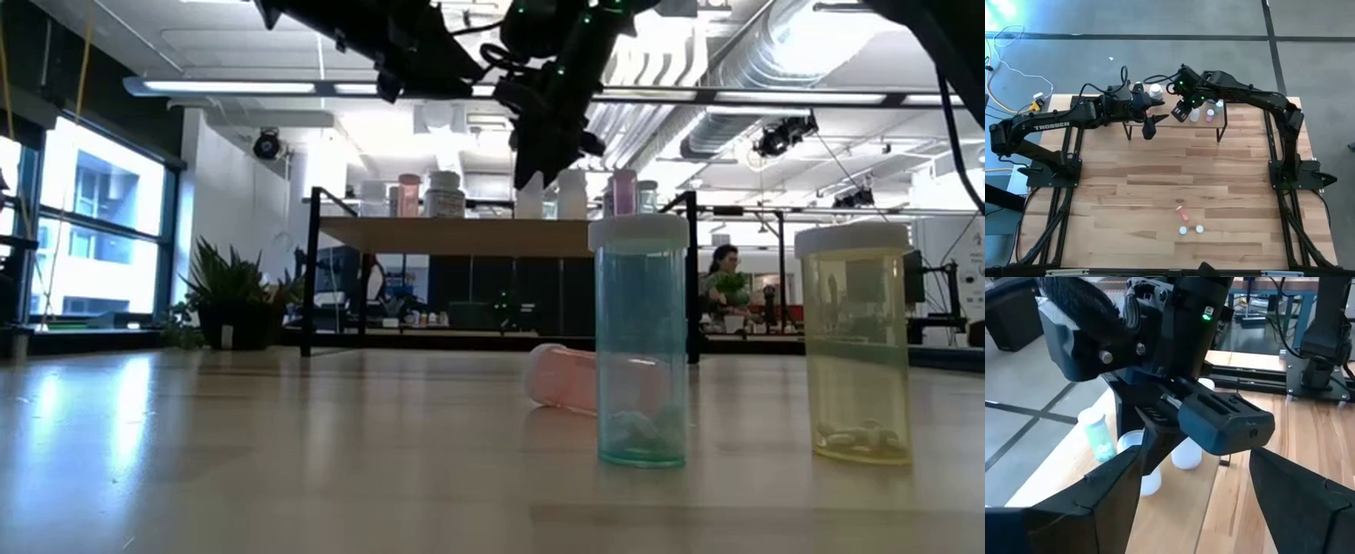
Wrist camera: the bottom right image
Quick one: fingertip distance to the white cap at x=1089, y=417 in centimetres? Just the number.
18.3
